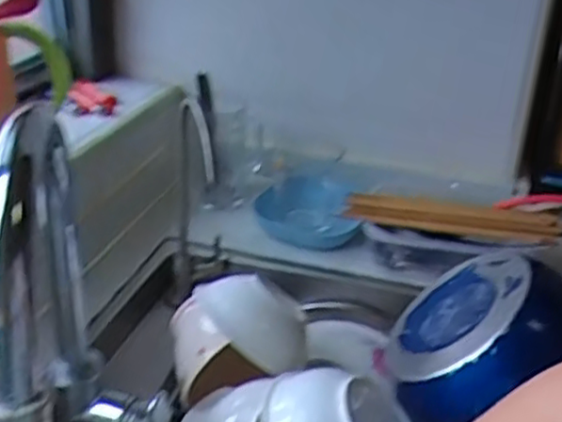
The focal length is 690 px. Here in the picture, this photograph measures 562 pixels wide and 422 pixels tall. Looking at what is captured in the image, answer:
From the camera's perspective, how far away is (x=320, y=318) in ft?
2.539

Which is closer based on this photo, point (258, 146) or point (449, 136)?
point (449, 136)

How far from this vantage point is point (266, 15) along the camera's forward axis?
2.471ft

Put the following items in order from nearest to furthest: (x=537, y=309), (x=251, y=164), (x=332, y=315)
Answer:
(x=537, y=309) → (x=332, y=315) → (x=251, y=164)

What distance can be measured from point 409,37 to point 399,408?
0.339 metres

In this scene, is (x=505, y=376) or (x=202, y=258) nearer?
(x=505, y=376)

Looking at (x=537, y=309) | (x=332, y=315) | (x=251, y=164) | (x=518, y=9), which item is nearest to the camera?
(x=518, y=9)

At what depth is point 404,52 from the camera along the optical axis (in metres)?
0.682

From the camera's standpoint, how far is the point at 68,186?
47.0 centimetres

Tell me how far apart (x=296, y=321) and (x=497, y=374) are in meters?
0.193

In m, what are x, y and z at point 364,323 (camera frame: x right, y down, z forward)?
(0.094, 0.126, 0.772)

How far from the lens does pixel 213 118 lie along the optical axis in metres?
0.876

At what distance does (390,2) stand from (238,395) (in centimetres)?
36.6

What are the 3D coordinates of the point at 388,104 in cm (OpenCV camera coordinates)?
(12.6, -12.5, 80.6)

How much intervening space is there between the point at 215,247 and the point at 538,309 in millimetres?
377

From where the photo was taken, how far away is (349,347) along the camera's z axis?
73.7 cm

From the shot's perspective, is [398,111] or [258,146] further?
[258,146]

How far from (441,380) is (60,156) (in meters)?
0.340

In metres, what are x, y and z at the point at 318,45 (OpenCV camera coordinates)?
(0.041, -0.179, 0.749)

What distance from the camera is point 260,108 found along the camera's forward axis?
92.3 cm

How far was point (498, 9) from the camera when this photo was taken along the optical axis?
1.736ft

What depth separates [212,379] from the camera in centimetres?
63.3

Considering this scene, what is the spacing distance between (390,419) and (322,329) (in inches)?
7.07
